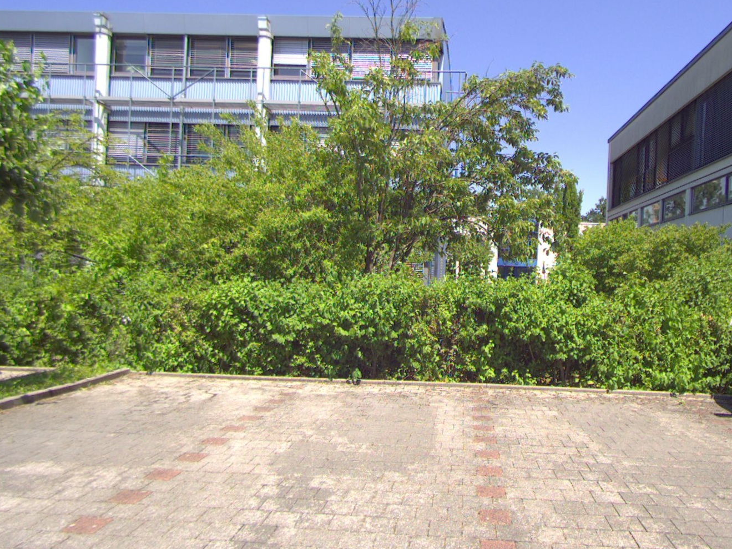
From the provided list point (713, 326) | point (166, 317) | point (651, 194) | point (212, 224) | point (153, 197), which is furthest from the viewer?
point (651, 194)

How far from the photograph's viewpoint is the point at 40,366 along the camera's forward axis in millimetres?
7989

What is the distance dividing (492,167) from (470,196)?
0.73m

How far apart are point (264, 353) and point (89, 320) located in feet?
9.04

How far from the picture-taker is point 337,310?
24.6ft

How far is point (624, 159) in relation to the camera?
90.2ft

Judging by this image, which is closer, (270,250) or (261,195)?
(270,250)

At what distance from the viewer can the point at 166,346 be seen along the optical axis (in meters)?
8.18

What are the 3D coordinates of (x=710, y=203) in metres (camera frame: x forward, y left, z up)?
(16.99, -11.39, 2.27)

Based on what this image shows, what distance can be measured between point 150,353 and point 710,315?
7887 millimetres

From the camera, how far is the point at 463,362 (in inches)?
298

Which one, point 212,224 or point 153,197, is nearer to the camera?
point 212,224

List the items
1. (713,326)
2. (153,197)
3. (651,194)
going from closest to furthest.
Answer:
(713,326) → (153,197) → (651,194)

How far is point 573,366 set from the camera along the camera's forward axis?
728 centimetres

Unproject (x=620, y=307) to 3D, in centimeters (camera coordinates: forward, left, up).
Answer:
(752, -366, -46)

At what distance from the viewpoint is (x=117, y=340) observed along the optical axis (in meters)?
8.52

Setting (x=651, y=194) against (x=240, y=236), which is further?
(x=651, y=194)

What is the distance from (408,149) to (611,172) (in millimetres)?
24961

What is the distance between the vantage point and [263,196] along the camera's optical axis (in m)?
9.26

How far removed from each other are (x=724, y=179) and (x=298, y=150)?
45.7 ft

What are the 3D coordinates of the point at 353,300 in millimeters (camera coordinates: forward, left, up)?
(7587, 155, -337)

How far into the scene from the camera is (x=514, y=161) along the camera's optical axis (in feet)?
36.3

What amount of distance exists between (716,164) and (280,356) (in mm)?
15819
